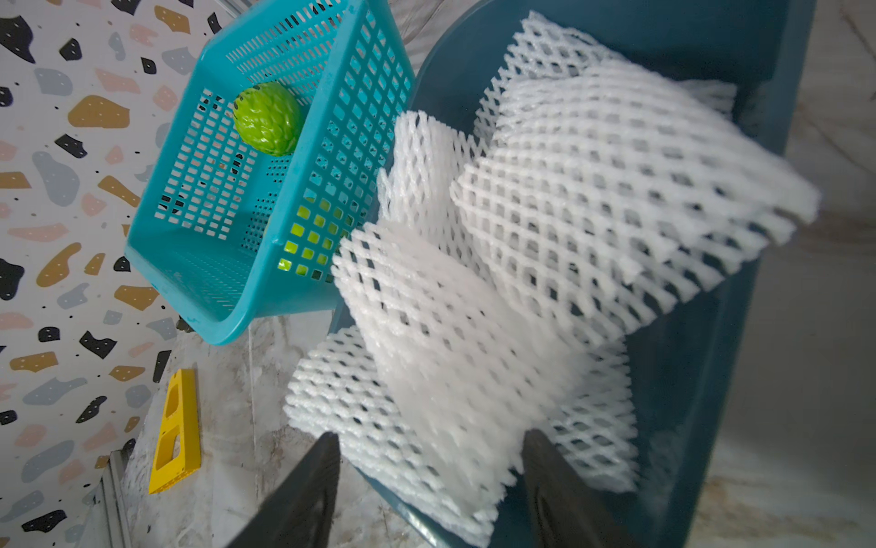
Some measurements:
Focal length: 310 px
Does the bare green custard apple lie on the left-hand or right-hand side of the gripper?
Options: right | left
left
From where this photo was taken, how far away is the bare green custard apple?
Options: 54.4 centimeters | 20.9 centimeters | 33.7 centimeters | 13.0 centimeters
33.7 centimeters
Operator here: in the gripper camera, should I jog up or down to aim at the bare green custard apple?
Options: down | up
up
